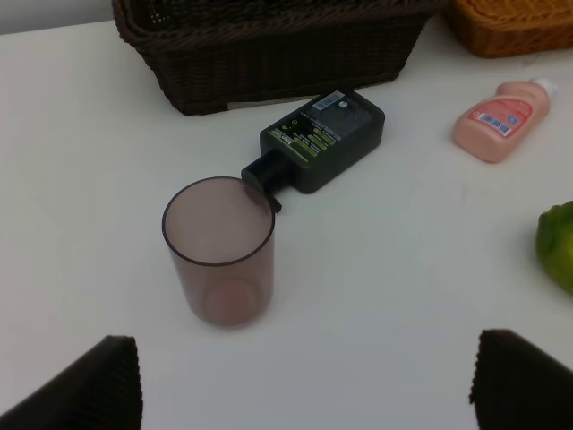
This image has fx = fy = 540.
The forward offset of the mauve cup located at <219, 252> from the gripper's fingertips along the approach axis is 249 mm.
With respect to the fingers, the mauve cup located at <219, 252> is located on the left.
